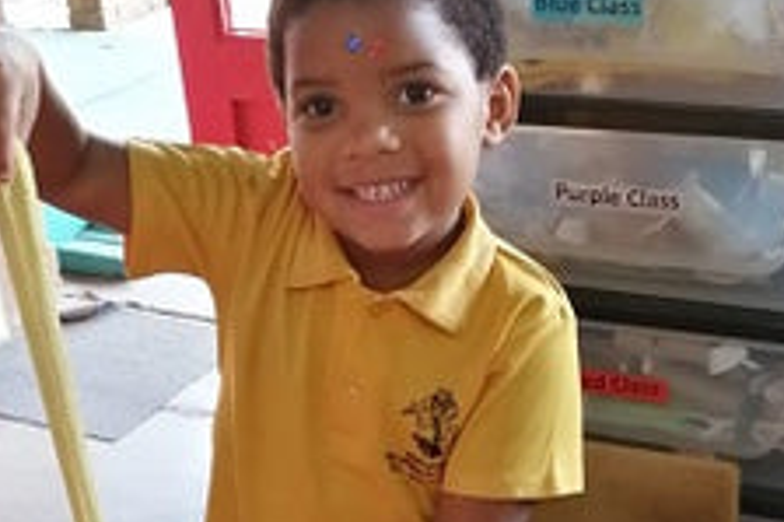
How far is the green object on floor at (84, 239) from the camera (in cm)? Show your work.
Edges: (45, 236), (124, 263)
Physical size: about 20.3 cm
Size in pixels = sqrt((124 - 45)^2 + (263 - 236)^2) = 83 px
Focal length: about 1320 px
Distance = focal length * physical size / size in pixels = 1320 * 20.3 / 83 = 322.8 cm
